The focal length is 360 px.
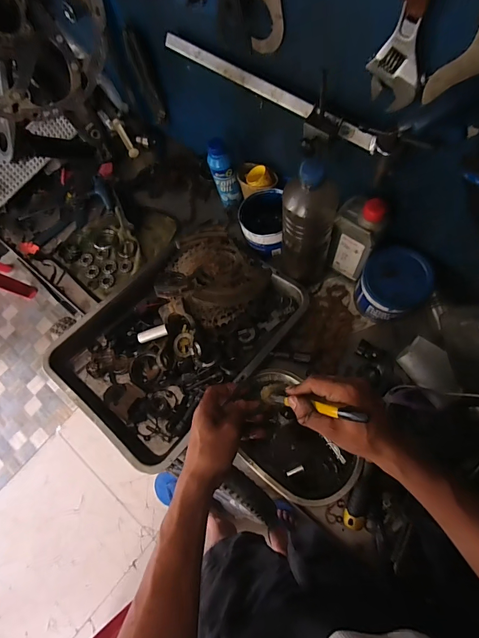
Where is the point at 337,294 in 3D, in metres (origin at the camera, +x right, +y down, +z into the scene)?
(0.182, -0.044, 0.662)

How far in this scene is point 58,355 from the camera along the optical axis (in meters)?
0.609

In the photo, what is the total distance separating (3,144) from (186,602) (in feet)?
1.970

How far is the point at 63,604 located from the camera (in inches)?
48.72

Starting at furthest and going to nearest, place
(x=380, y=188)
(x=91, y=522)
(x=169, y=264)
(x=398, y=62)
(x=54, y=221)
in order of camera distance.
1. (x=91, y=522)
2. (x=54, y=221)
3. (x=169, y=264)
4. (x=380, y=188)
5. (x=398, y=62)

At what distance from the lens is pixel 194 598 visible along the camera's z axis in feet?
1.190

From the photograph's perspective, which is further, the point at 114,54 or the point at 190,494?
the point at 114,54

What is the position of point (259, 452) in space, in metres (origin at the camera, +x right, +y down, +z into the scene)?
(0.031, 0.213, 0.561)

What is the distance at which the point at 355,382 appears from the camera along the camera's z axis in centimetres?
41.7

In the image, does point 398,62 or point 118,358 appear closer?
point 398,62

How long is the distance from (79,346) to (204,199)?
15.62 inches

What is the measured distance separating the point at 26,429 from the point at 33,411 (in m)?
0.078

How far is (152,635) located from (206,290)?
436 mm

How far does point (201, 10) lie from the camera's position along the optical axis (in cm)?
48.6

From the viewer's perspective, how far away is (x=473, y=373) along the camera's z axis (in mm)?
529

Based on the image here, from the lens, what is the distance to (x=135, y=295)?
678mm

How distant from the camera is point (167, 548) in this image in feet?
1.211

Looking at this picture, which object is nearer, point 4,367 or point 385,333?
point 385,333

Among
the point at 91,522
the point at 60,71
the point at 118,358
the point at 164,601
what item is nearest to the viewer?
the point at 164,601

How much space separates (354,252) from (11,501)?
63.66 inches

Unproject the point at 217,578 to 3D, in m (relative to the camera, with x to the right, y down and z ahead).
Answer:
(-0.040, 0.478, 0.640)

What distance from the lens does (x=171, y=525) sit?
381 mm

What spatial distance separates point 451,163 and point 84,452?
152.7cm
